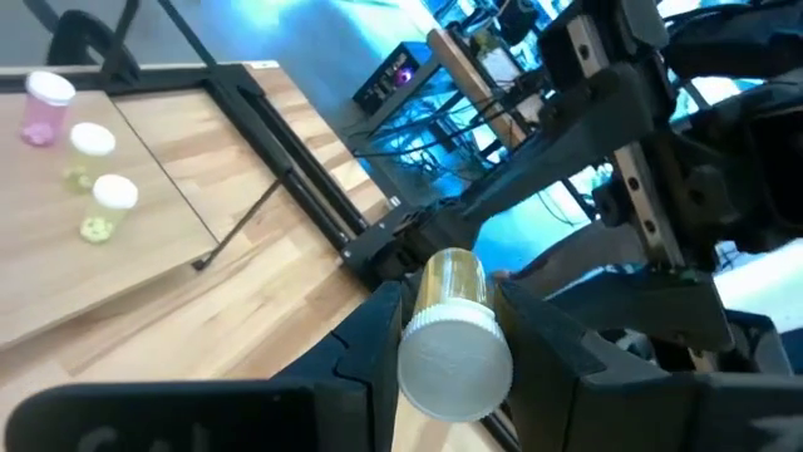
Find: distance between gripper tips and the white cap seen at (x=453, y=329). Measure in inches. roughly 1.2 inches
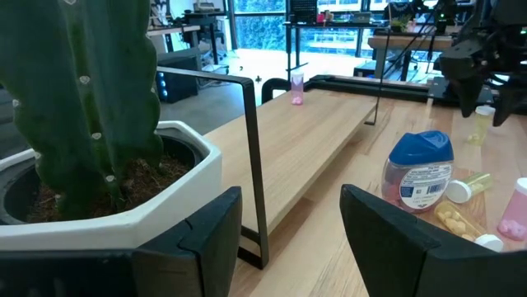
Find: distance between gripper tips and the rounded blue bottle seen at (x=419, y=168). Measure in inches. roughly 9.0 inches
